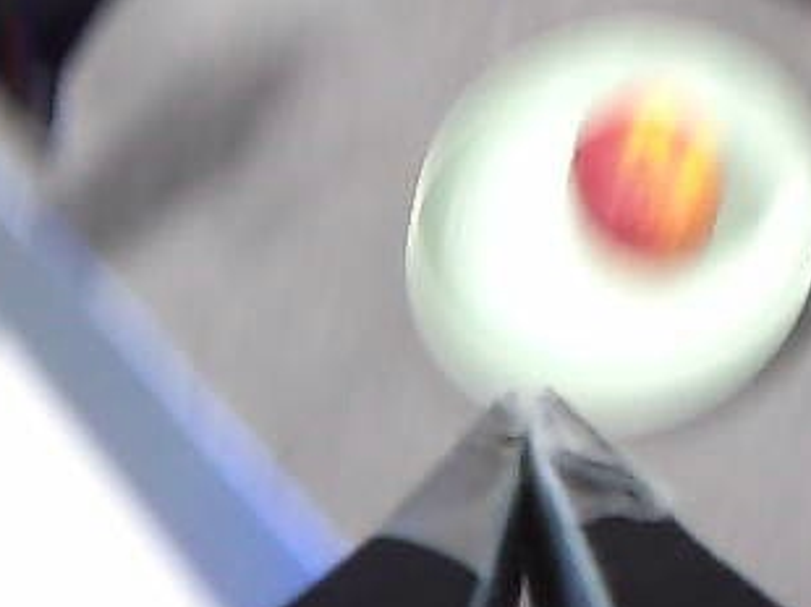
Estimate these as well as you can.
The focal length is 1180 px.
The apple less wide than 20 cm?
yes
